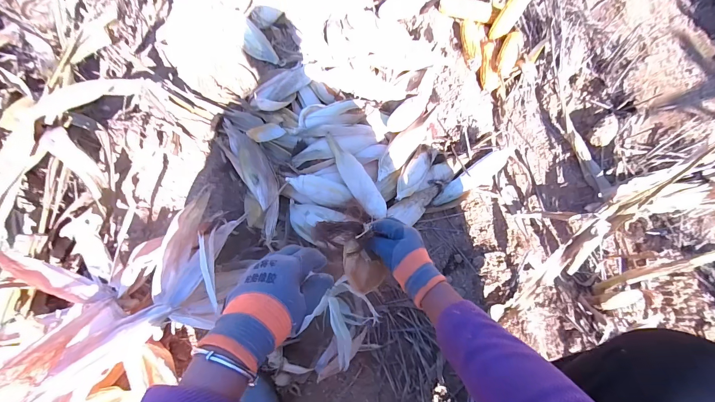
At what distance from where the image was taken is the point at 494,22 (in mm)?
931

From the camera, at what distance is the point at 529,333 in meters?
0.648

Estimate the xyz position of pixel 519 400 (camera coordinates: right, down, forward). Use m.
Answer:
(0.156, 0.191, 0.300)

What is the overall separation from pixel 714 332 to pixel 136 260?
3.603 ft

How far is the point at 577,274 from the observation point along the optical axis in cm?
71.0

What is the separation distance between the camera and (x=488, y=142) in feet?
2.681

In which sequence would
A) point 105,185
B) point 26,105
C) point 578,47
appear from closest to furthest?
point 105,185
point 578,47
point 26,105

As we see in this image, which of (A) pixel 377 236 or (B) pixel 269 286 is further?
(A) pixel 377 236

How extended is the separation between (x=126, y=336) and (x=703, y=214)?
45.36 inches

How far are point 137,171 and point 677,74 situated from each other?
141.9 cm

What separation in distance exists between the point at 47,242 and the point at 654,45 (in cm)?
161.8

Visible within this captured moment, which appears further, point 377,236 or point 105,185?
point 105,185

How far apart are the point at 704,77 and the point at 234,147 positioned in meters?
1.198

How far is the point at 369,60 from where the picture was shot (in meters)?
0.919

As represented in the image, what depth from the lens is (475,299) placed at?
70.1cm

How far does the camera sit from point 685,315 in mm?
619

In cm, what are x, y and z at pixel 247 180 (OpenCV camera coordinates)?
(-25.0, -4.6, 71.3)

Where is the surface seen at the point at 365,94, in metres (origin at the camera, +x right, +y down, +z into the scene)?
(0.022, -0.301, 0.882)

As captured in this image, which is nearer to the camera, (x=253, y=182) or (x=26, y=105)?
(x=253, y=182)

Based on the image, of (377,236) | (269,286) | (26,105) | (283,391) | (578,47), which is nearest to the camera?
(269,286)

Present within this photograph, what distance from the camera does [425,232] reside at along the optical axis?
785mm

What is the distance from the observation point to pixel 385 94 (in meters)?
0.879

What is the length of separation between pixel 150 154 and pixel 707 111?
1393 millimetres
